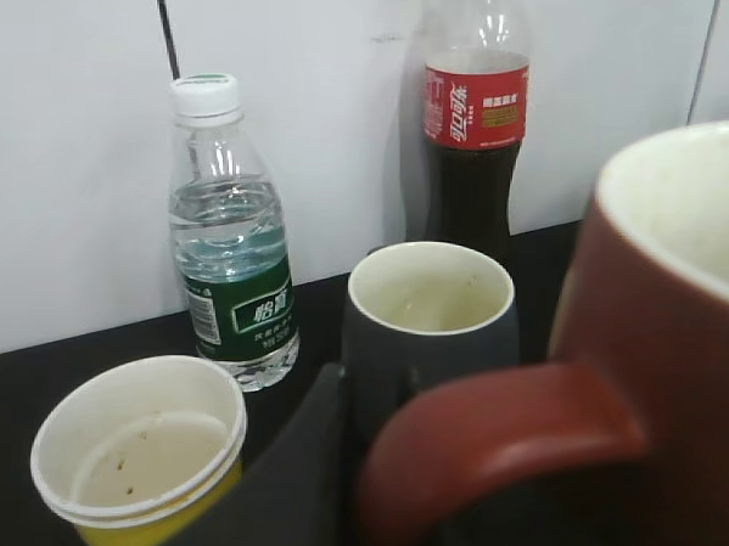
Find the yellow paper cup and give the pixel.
<136, 456>
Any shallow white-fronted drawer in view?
No
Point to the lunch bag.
No lunch bag in this image
